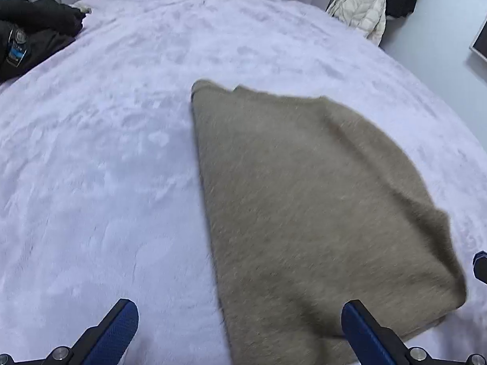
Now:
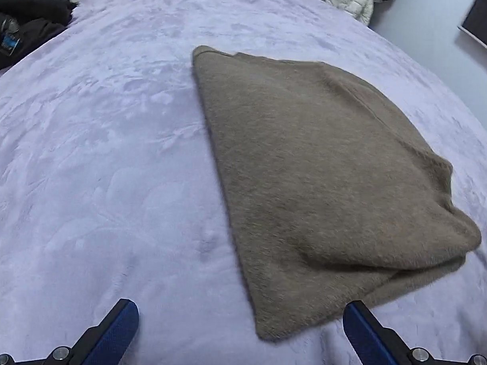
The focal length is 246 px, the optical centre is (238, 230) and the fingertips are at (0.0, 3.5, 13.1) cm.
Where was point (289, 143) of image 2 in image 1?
[279, 205]
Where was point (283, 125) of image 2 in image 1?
[274, 183]
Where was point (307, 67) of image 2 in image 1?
[308, 104]
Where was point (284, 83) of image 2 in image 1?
[283, 125]
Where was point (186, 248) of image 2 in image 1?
[172, 306]
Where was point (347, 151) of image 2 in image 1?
[338, 211]
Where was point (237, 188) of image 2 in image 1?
[224, 254]
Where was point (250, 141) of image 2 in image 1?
[240, 203]
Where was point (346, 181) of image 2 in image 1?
[333, 248]
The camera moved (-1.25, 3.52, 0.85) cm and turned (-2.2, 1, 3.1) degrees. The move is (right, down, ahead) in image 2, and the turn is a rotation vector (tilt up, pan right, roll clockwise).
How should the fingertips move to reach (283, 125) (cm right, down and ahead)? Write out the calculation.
Same point in image 1: (274, 183)
Lens distortion: too large to triangulate
Estimated depth ~ 15.4 cm
Right of the camera ~ 3.0 cm
Down from the camera ~ -7.1 cm
From the fingertips = (right, down, depth) - fingertips = (3.0, -7.1, 15.4) - (0.0, 3.5, 13.1) = (3.0, -10.6, 2.3) cm
Would closing now pinch that exact spot? no
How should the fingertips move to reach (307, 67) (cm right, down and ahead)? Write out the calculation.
Same point in image 1: (308, 104)
Lens distortion: too large to triangulate
Estimated depth ~ 23.6 cm
Right of the camera ~ 8.0 cm
Down from the camera ~ -19.2 cm
From the fingertips = (right, down, depth) - fingertips = (8.0, -19.2, 23.6) - (0.0, 3.5, 13.1) = (8.0, -22.7, 10.5) cm
Would closing now pinch that exact spot? no
